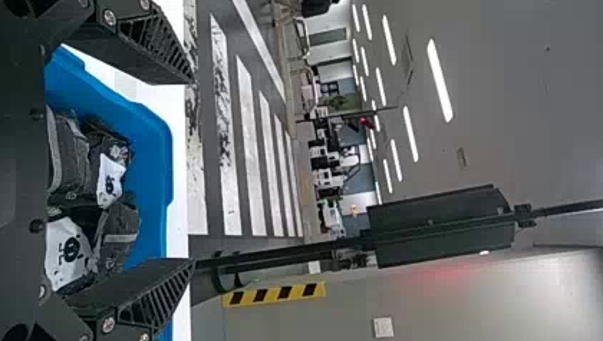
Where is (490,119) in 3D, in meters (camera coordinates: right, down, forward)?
(2.077, -0.562, 3.364)

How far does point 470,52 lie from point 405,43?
2594mm

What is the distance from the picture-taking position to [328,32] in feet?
28.326

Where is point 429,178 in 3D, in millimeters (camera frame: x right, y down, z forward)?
(2450, 150, 5885)

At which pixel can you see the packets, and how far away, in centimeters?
(75, 155), 30.7 centimeters

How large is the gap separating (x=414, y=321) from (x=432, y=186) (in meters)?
4.052

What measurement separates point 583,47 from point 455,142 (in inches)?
94.60

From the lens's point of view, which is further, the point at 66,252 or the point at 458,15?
the point at 458,15

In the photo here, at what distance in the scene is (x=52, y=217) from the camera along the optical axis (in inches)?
11.69

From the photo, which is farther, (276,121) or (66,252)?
(276,121)

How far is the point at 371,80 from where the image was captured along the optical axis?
27.229 feet

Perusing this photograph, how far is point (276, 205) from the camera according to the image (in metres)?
4.713

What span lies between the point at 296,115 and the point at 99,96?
7582mm

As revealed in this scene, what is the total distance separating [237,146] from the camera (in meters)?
3.394

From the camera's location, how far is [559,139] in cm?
236.1

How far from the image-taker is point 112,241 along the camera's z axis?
30.8 cm

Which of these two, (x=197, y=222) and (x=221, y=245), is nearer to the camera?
(x=197, y=222)

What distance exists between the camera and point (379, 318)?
2199mm
